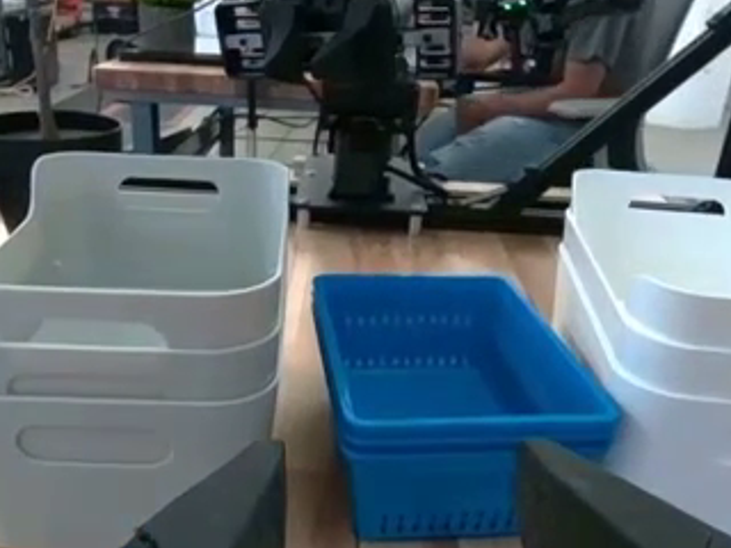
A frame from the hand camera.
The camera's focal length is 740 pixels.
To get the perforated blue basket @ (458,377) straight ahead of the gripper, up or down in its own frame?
down
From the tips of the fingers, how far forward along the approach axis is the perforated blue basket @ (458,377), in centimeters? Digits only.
32.8
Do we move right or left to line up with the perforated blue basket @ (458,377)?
right
